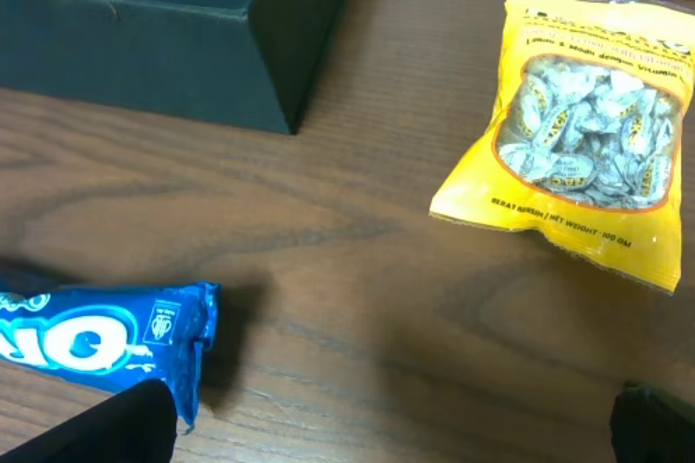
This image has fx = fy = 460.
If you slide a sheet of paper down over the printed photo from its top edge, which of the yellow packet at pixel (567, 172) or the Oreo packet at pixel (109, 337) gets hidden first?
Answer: The yellow packet.
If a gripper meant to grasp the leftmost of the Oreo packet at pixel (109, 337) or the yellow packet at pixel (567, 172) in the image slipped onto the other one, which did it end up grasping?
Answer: The yellow packet.
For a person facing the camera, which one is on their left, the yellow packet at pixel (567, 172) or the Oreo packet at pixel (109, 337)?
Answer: The yellow packet.
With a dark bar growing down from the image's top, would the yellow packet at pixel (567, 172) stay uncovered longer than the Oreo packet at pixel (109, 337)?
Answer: No.
